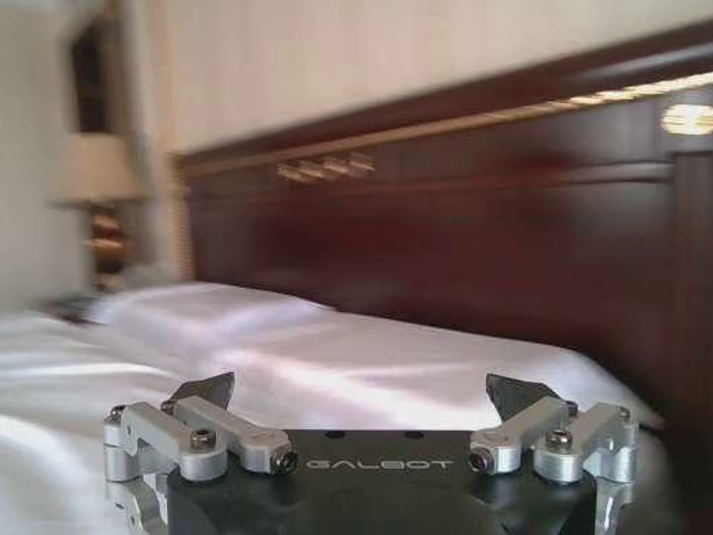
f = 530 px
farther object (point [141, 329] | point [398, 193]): Point [141, 329].
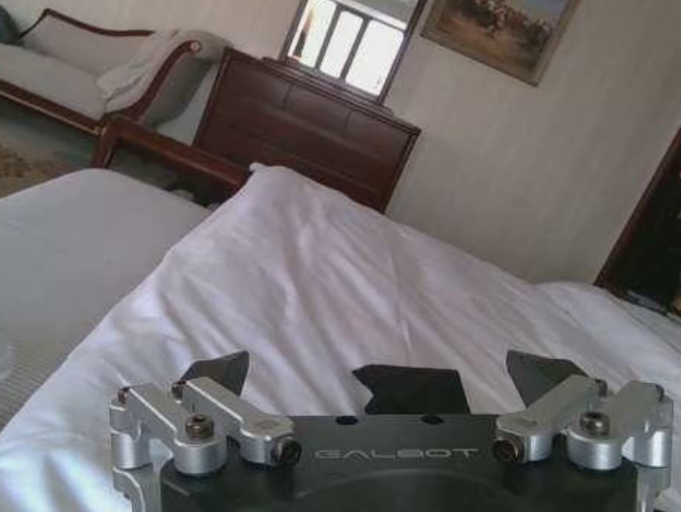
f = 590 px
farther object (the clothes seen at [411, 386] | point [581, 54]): Point [581, 54].
